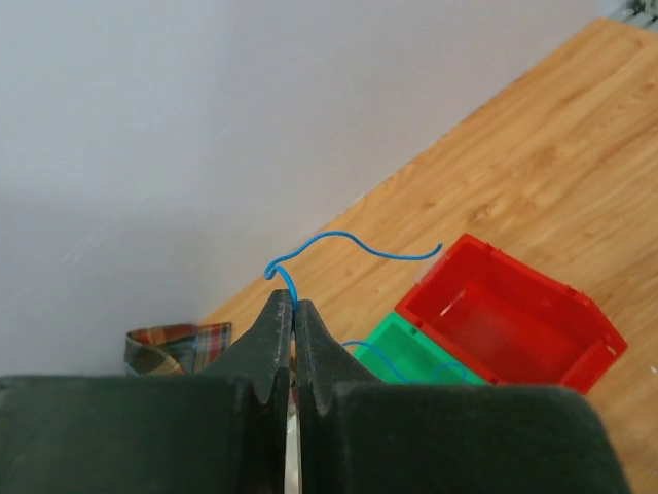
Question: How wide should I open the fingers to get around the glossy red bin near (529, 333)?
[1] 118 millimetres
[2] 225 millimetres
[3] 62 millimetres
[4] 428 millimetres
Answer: [1] 118 millimetres

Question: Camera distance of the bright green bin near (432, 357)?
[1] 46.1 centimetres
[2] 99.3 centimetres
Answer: [1] 46.1 centimetres

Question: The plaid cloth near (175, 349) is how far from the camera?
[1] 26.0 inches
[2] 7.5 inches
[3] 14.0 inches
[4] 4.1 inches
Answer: [1] 26.0 inches

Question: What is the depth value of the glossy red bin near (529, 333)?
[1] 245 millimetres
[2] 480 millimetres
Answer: [2] 480 millimetres

